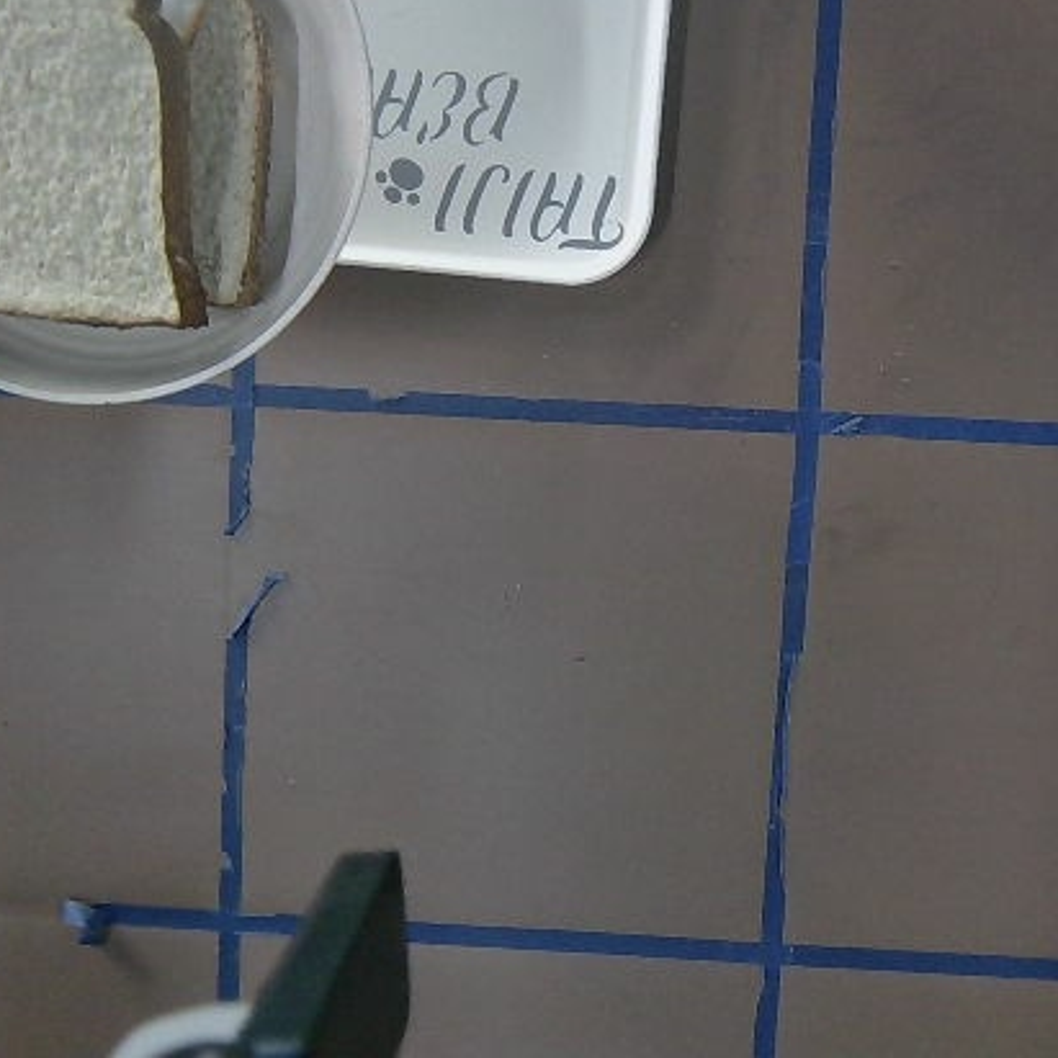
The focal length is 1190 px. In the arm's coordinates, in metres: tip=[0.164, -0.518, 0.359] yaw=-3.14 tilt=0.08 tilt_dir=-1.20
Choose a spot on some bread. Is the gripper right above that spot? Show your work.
Bread: at (29, 68)
Where the gripper would land: (726, 556)
Offset right in the picture ≈ -0.218 m
Offset up in the picture ≈ 0.173 m
Picture right, in the arm's axes = (cos(yaw), sin(yaw)) = (cos(-3.14), sin(-3.14)) = (-1.000, -0.002)
Picture up, in the arm's axes = (-sin(yaw), cos(yaw)) = (0.002, -1.000)
Move = offset right × picture right + offset up × picture up = -0.218 × (-1.000, -0.002) + 0.173 × (0.002, -1.000) = (0.218, -0.173) m
New position = tip + move = (0.164, -0.518) + (0.218, -0.173) = (0.382, -0.691) m
Length of the move = √(0.218² + (-0.173)²) = 0.278 m
Lined up (within 0.02 m)? 0.278 ≥ 0.02, so no
